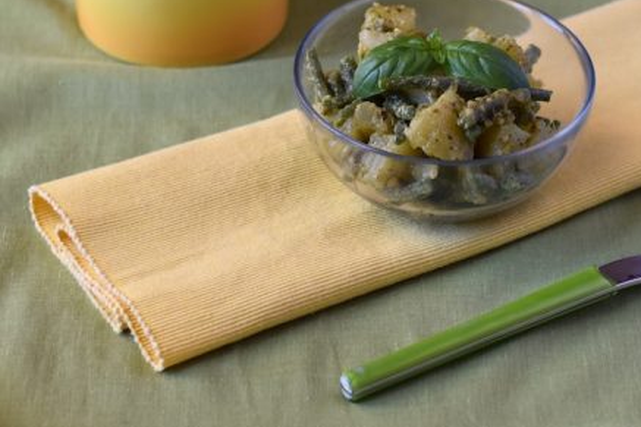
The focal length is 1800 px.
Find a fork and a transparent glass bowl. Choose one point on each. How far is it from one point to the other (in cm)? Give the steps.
Fork: pixel (599, 285), depth ≈ 68.4 cm
Transparent glass bowl: pixel (446, 175), depth ≈ 68.1 cm
Gap across the image ≈ 7.1 cm
Depth gap = 68.4 - 68.1 = 0.3 cm
Distance = √(gap across the image² + depth gap²) = √(7.1² + 0.3²) = 7.1 cm
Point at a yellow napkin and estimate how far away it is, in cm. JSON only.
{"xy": [341, 245], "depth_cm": 70.2}
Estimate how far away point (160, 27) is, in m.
0.800
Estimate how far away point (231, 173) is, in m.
0.729
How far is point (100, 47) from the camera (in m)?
0.823
